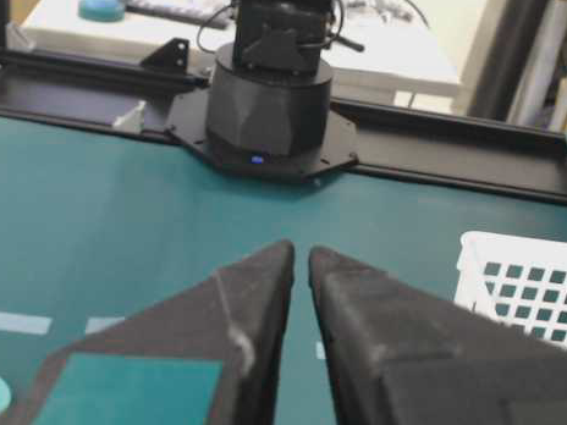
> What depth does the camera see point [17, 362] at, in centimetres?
It's 53.2 centimetres away.
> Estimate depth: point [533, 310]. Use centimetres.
It's about 54.9 centimetres away.
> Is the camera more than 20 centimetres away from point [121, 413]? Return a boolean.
false
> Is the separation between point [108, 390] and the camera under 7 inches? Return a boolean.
true
